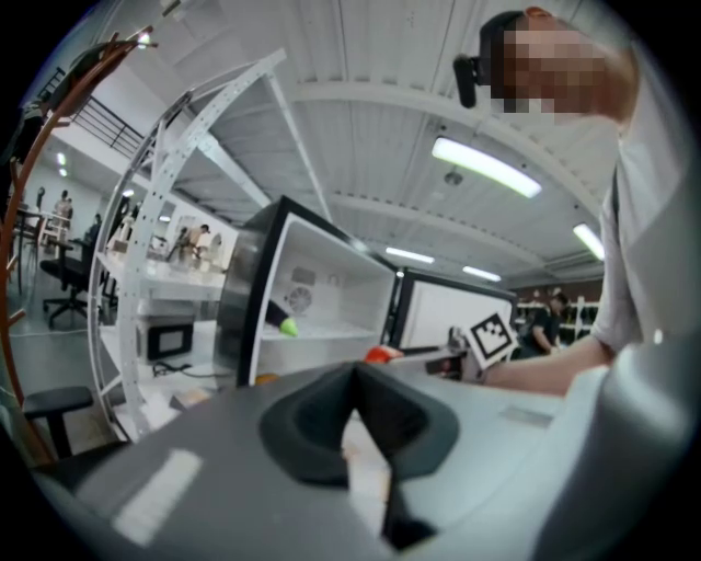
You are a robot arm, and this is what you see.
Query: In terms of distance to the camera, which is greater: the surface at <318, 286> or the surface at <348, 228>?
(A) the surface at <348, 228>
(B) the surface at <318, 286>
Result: A
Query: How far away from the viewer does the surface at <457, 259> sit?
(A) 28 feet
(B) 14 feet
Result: B
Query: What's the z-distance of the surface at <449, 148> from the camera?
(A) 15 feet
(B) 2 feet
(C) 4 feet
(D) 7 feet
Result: C
